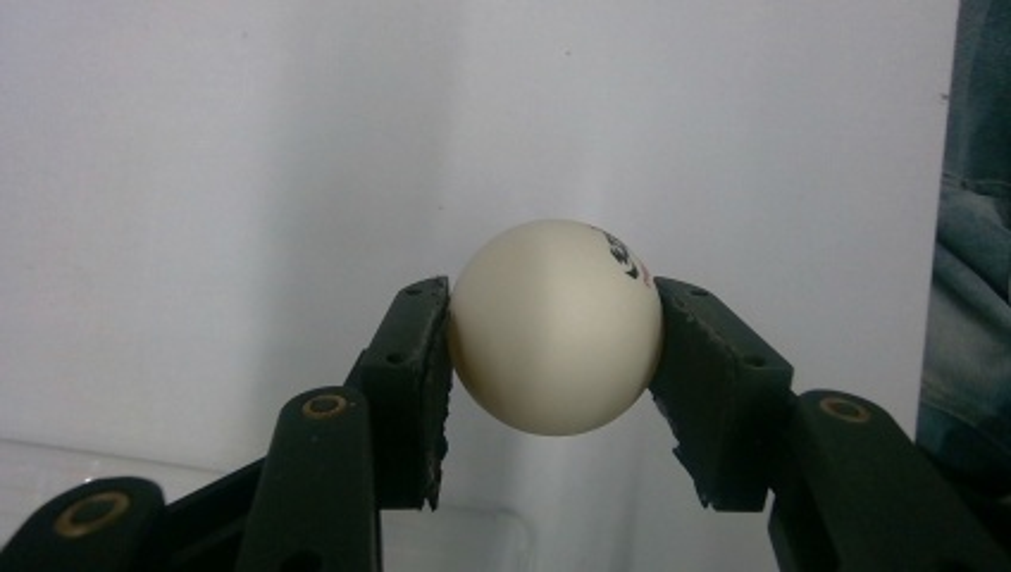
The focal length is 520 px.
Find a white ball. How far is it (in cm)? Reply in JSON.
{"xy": [556, 315], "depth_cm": 7.2}
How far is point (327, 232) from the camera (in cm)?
19.7
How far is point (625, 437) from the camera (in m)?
0.185
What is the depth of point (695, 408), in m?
0.071
